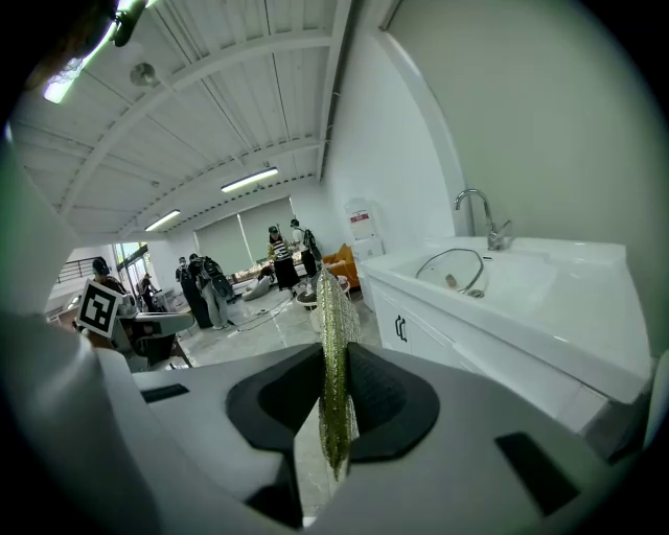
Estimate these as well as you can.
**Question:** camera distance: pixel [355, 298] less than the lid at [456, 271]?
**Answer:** no

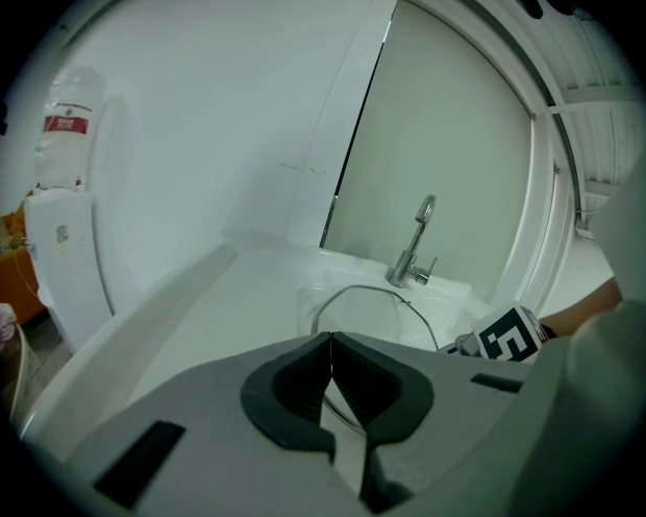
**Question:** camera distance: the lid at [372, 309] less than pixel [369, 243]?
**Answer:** yes

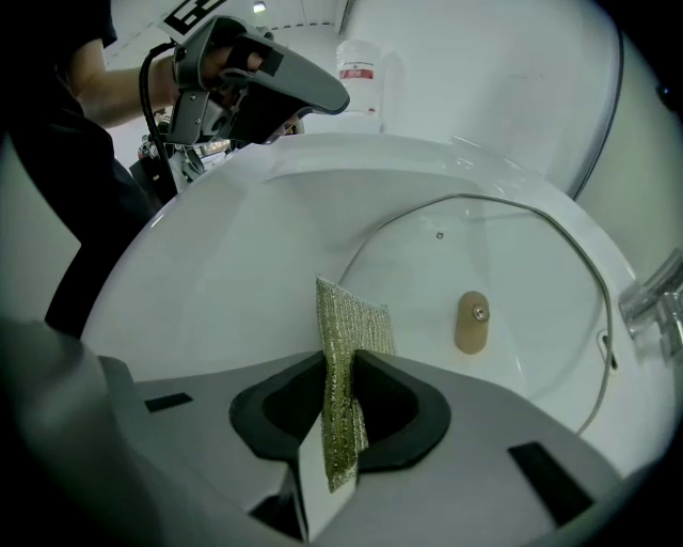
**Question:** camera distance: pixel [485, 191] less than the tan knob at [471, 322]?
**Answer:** no

